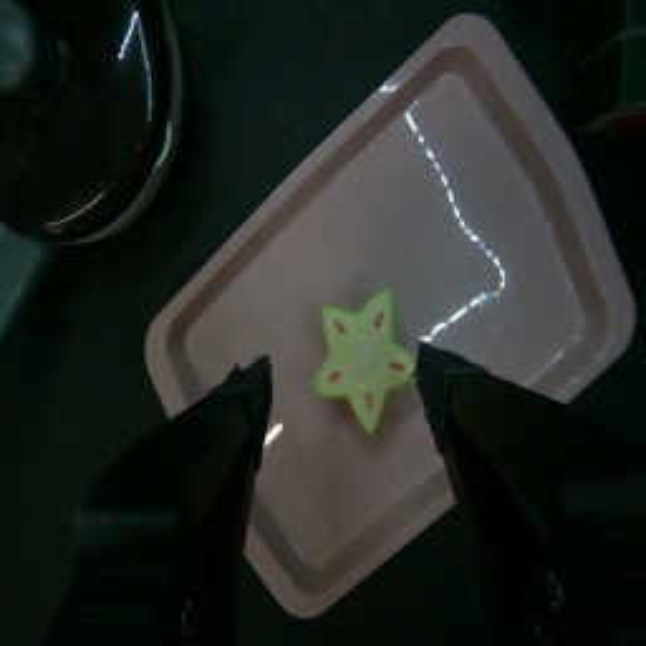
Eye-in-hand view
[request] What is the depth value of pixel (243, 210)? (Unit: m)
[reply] It's 0.210 meters away.
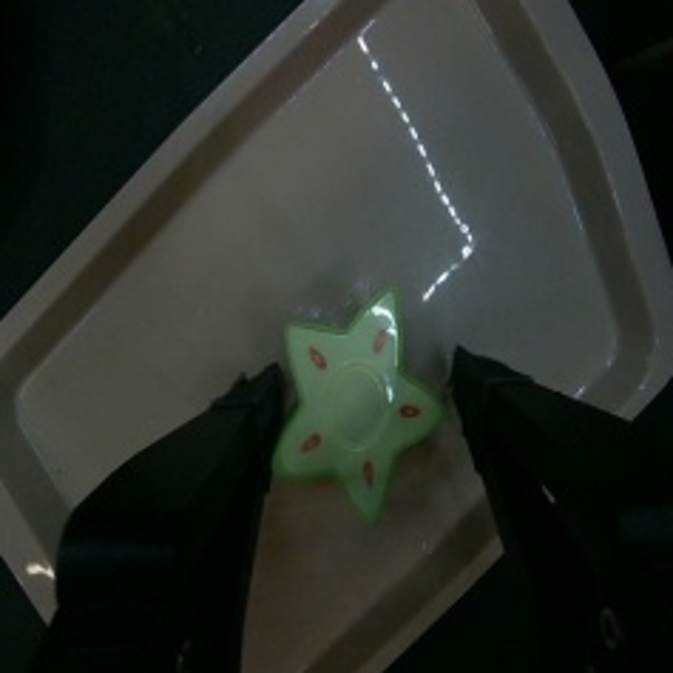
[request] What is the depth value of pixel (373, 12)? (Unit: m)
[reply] It's 0.138 meters away.
